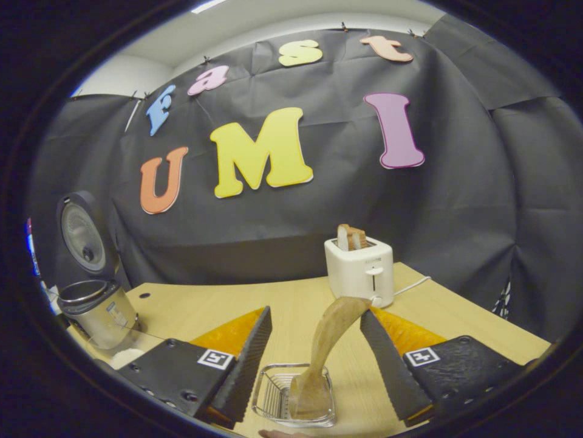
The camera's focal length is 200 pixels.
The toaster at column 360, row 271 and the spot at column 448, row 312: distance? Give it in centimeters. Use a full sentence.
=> The toaster at column 360, row 271 and the spot at column 448, row 312 sit about 22.7 centimeters from each other.
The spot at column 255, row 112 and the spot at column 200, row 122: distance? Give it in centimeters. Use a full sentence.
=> The spot at column 255, row 112 and the spot at column 200, row 122 sit about 27.1 centimeters from each other.
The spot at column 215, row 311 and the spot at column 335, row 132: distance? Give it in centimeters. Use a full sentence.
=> The spot at column 215, row 311 and the spot at column 335, row 132 sit about 69.8 centimeters from each other.
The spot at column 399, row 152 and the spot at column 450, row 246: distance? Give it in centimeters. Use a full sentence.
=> The spot at column 399, row 152 and the spot at column 450, row 246 sit about 37.9 centimeters from each other.
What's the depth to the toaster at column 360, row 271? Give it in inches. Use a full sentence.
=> Looking through the camera, the toaster at column 360, row 271 is about 13.3 inches away.
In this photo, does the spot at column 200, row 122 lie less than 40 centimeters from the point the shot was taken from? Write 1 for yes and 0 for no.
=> 0
